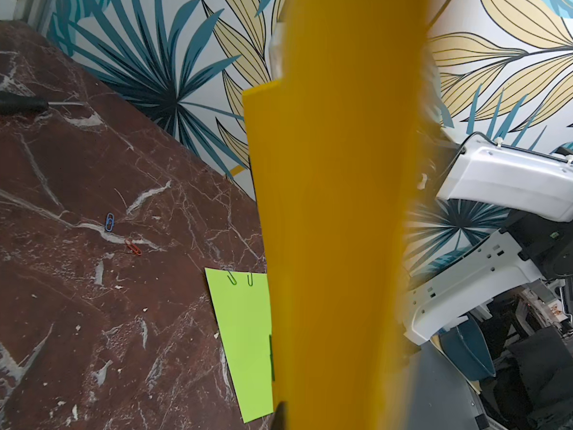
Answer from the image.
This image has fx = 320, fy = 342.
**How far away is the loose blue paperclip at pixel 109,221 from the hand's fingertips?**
17.0 inches.

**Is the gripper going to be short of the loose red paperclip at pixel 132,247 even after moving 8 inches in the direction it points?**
Yep.

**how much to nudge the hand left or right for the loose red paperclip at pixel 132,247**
Left by 8.7 inches.

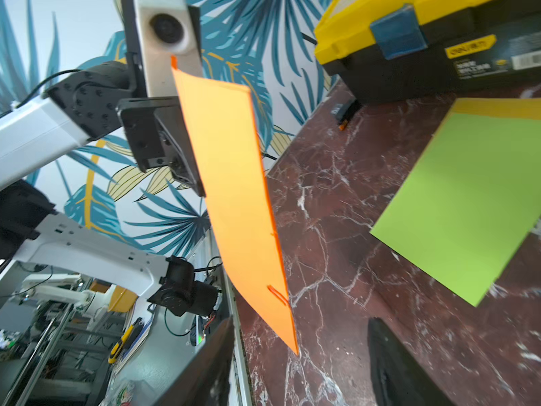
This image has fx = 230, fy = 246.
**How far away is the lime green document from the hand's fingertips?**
10.8 inches.

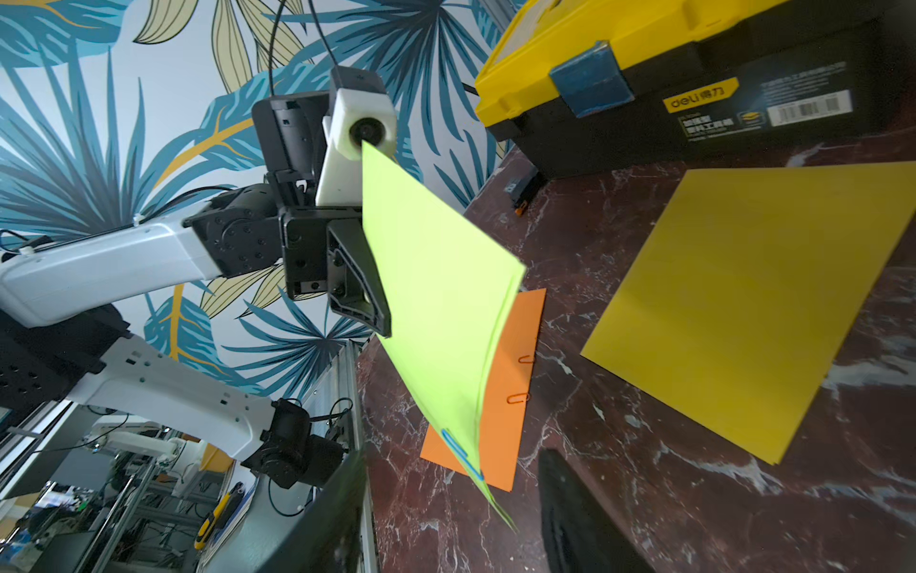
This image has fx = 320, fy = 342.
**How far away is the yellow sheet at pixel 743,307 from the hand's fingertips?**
10.5 inches.

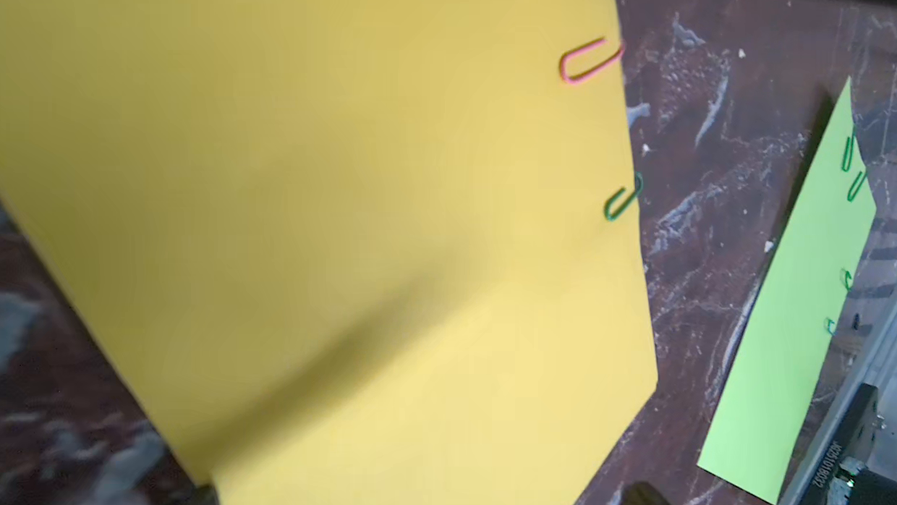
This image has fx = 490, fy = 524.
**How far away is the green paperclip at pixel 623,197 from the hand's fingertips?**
4.6 inches.

